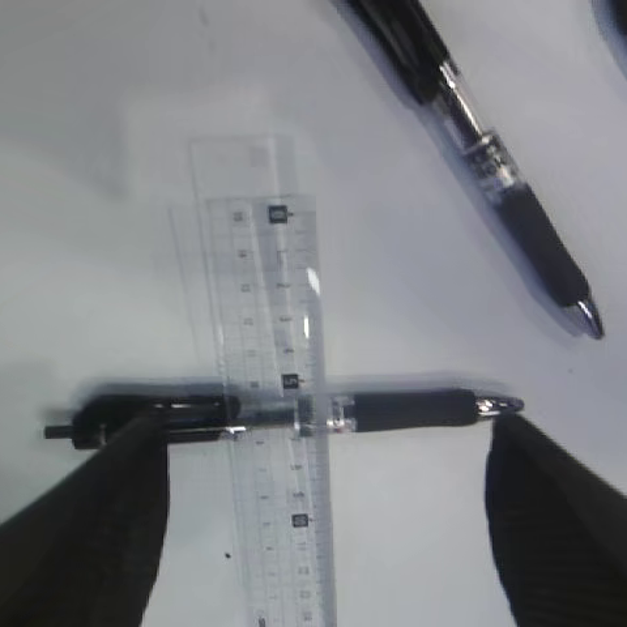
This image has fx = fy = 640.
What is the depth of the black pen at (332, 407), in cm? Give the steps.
True size: about 13.6 cm
Edges: (69, 423), (505, 397)
Size in pixels = sqrt((505 - 69)^2 + (423 - 397)^2) = 437 px
Distance from the camera = focal length * true size / size in pixels = 640 * 13.6 / 437 = 19.9 cm
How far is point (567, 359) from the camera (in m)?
0.209
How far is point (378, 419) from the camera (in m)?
0.200
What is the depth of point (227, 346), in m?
0.199
